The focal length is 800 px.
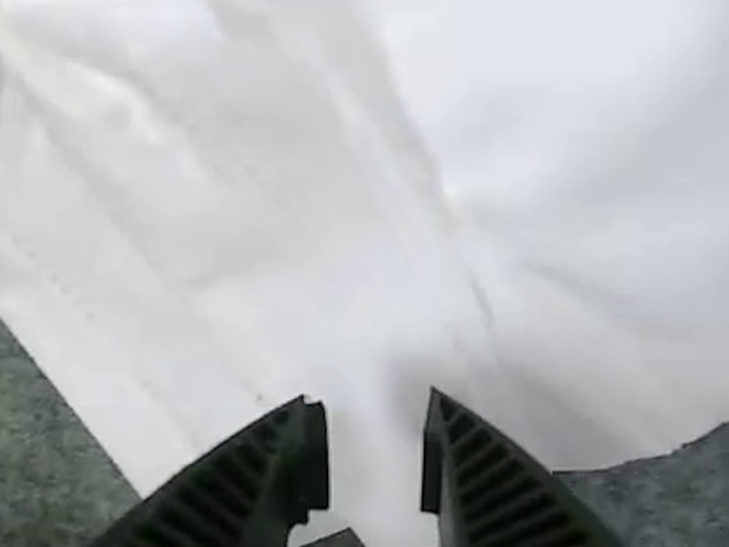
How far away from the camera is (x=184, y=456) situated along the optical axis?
0.524ft

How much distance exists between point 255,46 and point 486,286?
0.182 feet

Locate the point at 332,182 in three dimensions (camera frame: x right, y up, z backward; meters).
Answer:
(-0.005, 0.015, -0.135)

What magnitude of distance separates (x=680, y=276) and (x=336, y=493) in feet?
0.26

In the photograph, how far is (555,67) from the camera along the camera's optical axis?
126 millimetres

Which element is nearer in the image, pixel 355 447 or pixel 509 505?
pixel 509 505

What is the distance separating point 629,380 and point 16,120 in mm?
115

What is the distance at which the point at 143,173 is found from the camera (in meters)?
0.14

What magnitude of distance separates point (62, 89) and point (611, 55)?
86mm

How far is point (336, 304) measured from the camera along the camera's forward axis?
14.4 centimetres

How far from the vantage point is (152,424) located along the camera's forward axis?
157 mm

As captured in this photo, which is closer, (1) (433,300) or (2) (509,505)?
(2) (509,505)

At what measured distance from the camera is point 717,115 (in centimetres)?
12.8

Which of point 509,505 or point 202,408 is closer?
point 509,505

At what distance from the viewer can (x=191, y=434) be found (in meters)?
0.16

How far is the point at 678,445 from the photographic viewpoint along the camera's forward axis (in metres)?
0.15

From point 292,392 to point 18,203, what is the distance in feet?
0.19

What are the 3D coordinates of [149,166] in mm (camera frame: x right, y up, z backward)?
(-36, 18, -135)

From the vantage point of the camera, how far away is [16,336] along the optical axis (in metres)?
0.15

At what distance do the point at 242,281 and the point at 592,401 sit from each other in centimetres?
6.8

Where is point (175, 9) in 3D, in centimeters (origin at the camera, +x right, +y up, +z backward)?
(-2.9, 4.0, -12.6)
